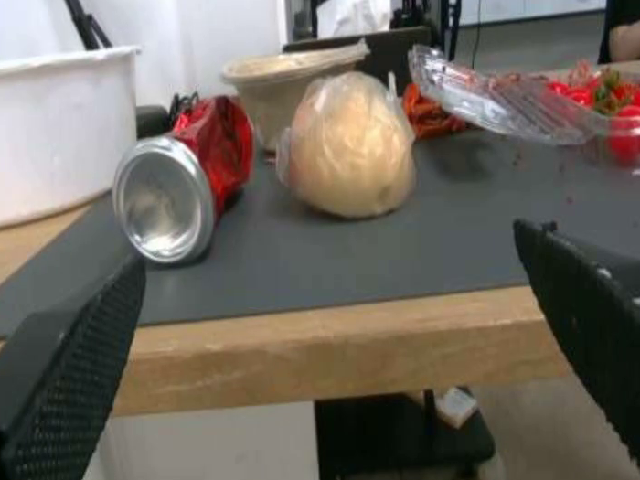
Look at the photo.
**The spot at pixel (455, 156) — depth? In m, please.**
approximately 0.379 meters

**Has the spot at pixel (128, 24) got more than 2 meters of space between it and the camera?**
nope

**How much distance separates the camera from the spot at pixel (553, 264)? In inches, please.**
approximately 4.2 inches

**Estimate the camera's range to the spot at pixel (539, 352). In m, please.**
approximately 0.177 meters

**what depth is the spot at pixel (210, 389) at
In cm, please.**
approximately 18.0 centimeters

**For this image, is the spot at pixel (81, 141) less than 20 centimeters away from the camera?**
nope

